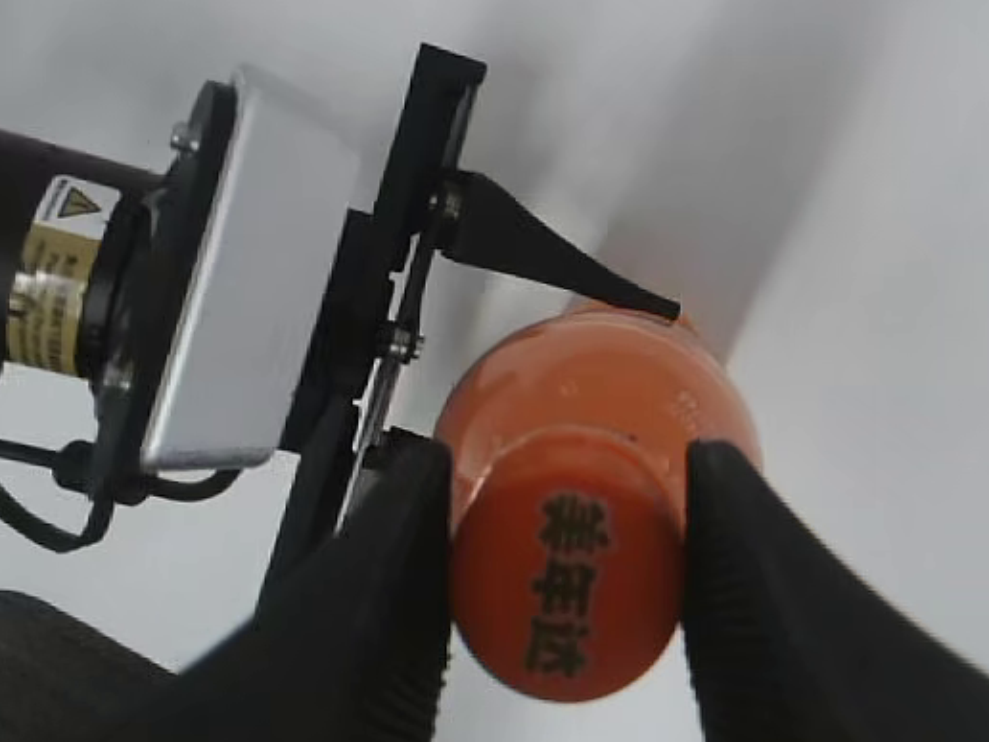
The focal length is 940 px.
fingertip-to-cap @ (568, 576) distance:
1.4 cm
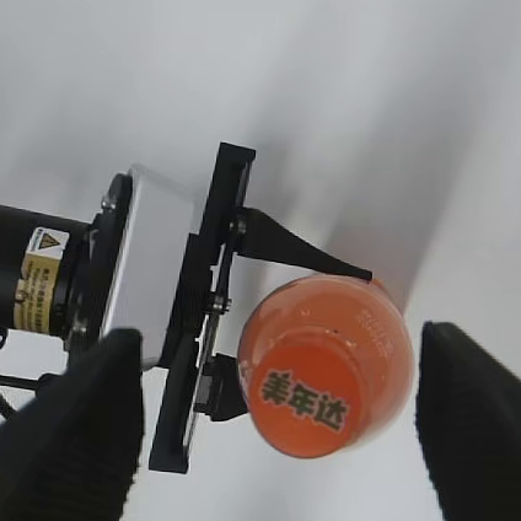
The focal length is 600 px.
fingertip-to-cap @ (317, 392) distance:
2.7 cm
